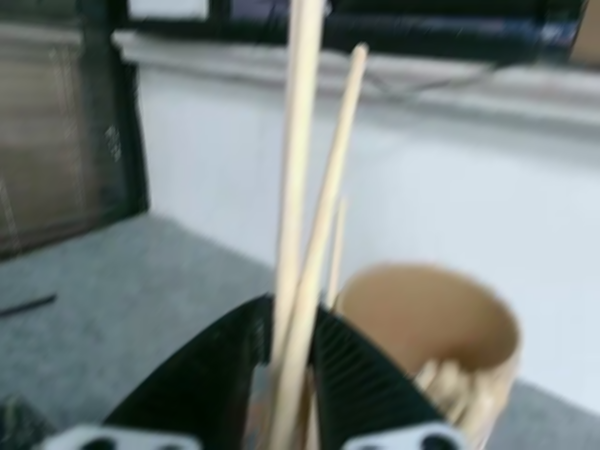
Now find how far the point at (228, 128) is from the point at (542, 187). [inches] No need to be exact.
13

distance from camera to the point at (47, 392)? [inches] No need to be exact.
14

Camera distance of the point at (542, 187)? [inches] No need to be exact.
13

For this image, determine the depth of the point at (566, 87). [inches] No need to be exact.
11

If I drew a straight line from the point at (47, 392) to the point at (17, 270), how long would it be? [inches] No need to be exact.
9

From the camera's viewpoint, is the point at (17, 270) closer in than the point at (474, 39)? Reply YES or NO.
NO.

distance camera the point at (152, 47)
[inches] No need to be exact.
20

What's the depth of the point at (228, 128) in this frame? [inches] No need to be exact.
20

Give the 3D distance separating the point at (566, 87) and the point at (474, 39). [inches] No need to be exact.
3

